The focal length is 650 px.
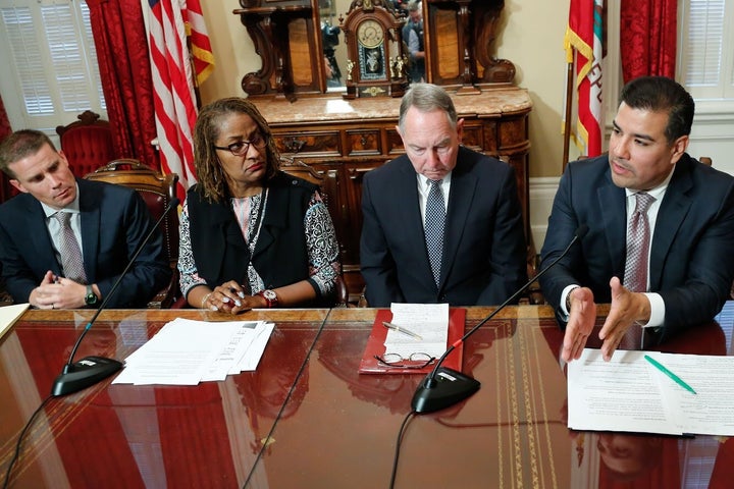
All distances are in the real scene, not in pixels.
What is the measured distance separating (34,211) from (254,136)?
33.7 inches

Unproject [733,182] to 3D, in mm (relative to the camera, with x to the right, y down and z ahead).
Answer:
(966, -163, 1721)

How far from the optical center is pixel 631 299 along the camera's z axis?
147 centimetres

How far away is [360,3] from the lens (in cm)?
364

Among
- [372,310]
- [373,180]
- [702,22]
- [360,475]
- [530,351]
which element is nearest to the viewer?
[360,475]

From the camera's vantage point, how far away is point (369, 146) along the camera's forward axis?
11.3 ft

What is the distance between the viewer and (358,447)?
124 cm

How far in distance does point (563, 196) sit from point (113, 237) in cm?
152

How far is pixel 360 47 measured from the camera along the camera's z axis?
147 inches

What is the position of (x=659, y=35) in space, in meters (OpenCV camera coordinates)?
(1.56, -1.12, 3.50)

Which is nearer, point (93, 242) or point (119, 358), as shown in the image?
point (119, 358)

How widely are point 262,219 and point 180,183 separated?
1.73 m

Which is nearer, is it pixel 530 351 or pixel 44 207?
pixel 530 351

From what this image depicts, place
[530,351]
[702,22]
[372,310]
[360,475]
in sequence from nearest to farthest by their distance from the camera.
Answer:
[360,475] → [530,351] → [372,310] → [702,22]

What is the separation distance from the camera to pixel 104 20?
382 centimetres

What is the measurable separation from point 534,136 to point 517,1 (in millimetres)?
770

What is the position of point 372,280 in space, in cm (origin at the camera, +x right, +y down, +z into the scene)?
(2, 12, 220)

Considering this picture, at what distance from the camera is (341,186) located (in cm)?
358

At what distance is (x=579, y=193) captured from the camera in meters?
1.88

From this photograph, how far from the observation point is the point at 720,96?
3760 millimetres

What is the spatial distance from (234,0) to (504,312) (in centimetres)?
292

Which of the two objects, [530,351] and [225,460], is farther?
[530,351]

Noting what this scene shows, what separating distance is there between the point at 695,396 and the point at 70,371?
54.9 inches
